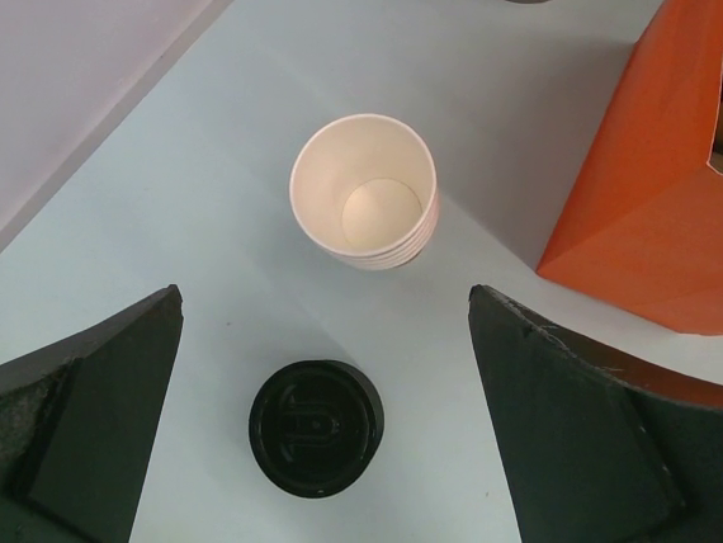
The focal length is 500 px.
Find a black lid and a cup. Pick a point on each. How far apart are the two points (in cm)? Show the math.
Black lid: pixel (317, 412), depth ≈ 35.0 cm
Cup: pixel (365, 201), depth ≈ 38.1 cm
Difference across the image ≈ 15.6 cm
Depth difference = 38.1 − 35.0 = 3.1 cm
Distance = √(difference across the image² + depth difference²) = √(15.6² + 3.1²) = 15.9 cm
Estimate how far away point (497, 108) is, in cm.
42.3
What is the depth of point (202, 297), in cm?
45.8
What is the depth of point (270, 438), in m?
0.347
